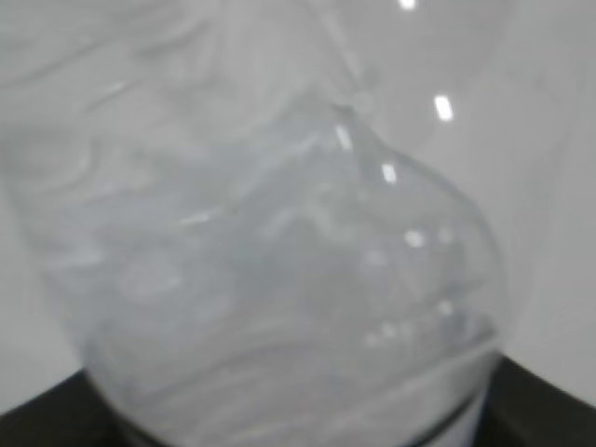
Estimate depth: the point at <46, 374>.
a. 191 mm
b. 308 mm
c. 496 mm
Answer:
b. 308 mm
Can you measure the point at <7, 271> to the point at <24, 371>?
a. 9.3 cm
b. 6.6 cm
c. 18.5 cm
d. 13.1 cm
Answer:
b. 6.6 cm
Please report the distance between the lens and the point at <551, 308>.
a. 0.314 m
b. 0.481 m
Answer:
a. 0.314 m
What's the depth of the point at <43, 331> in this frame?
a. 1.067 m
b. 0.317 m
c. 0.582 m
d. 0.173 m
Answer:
b. 0.317 m
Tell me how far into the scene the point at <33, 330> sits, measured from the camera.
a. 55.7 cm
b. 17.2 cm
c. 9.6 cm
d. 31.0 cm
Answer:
d. 31.0 cm
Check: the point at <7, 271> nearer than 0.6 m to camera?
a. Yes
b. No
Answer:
a. Yes
